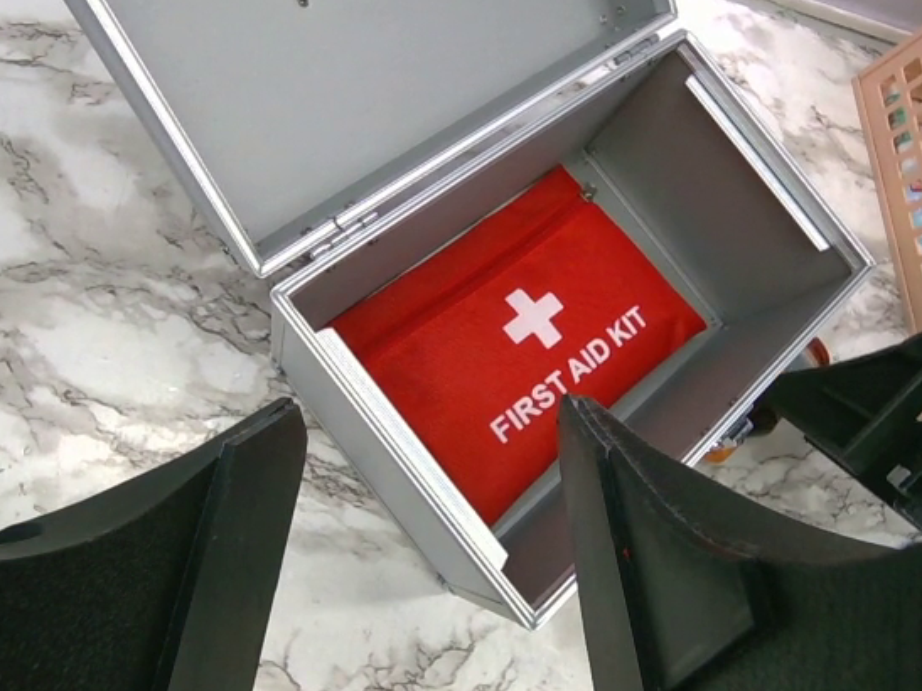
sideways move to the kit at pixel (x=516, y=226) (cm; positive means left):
-4.1
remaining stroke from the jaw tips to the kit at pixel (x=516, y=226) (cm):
21.3
